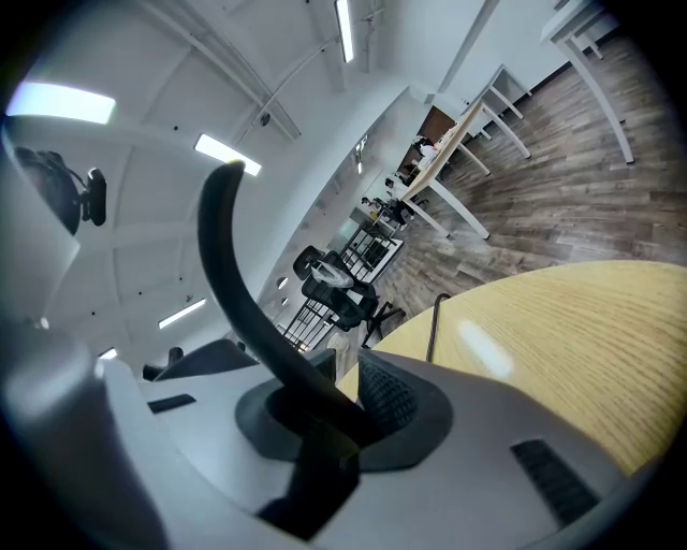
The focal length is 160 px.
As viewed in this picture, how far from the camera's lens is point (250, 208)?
11.745ft

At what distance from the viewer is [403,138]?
427.9 cm

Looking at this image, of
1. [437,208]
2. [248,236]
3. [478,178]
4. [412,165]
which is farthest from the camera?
[412,165]

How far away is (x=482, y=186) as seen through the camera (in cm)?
163.3

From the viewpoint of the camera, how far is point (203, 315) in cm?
389.6

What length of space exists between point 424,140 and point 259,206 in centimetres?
454.0

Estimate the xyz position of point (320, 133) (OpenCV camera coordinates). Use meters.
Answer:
(-0.573, -3.175, 3.054)

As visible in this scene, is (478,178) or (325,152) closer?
(478,178)

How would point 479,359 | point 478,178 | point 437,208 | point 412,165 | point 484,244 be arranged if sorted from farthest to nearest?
point 412,165
point 437,208
point 478,178
point 484,244
point 479,359

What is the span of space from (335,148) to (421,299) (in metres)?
3.568

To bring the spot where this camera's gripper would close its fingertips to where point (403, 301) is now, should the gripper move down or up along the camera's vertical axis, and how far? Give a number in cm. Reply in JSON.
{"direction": "down", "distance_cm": 31.2}

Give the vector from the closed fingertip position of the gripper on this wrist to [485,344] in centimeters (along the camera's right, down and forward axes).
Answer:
(14.6, 2.0, 1.5)

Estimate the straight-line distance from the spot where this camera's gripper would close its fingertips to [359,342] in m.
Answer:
2.274

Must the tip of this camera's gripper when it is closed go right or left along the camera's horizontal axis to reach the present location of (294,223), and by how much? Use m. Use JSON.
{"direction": "left", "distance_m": 1.189}

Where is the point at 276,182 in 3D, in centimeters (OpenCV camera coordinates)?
(-164.4, -212.5, 341.0)

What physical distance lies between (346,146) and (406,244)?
8.391ft

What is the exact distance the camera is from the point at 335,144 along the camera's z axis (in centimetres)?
310.1

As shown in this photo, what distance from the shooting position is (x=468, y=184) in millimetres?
2061

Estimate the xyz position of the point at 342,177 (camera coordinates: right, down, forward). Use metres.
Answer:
(-0.073, -3.050, 4.858)

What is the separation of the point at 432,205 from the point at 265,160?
3.894 metres

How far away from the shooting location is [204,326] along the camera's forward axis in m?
3.735

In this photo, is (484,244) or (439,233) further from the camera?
(439,233)

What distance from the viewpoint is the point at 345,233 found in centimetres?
528.1

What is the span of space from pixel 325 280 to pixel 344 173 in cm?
472.6

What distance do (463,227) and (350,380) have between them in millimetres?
2047

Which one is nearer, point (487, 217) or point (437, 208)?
point (487, 217)

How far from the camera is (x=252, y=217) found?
12.001ft
